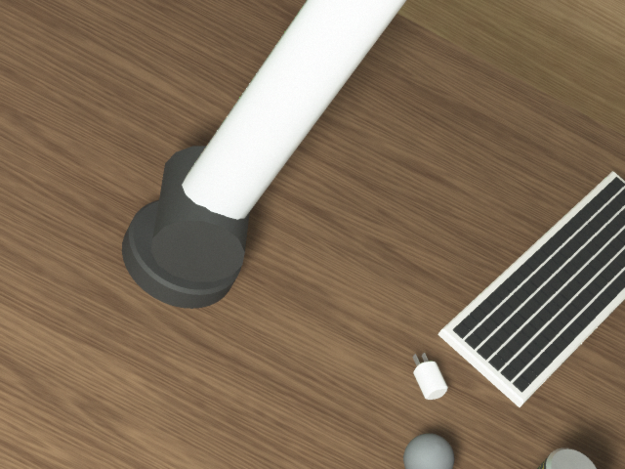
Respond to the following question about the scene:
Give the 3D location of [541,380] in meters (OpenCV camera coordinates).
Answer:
(0.274, 0.175, 2.292)

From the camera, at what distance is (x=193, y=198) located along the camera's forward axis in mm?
2089

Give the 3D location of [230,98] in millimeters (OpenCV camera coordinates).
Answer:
(-102, -171, 2409)

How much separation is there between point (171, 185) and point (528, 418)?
1.687 feet

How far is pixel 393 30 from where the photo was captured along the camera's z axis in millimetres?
2605

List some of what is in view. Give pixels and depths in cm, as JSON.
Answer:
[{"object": "plug", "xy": [430, 378], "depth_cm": 221.3}]

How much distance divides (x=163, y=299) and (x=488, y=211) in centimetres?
50.5

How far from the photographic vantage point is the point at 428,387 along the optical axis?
221.0 centimetres

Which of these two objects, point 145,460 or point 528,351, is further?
point 528,351

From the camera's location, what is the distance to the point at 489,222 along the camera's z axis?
8.025 feet

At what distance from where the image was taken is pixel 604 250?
8.097ft

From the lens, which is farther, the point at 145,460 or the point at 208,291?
the point at 208,291

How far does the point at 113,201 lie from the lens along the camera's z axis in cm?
223.2

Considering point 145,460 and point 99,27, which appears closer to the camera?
point 145,460

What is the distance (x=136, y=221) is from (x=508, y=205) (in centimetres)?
54.3

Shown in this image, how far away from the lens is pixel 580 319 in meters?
2.376

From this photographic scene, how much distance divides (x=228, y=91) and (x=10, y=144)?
0.317m

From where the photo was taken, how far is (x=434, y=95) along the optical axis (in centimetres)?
255.6
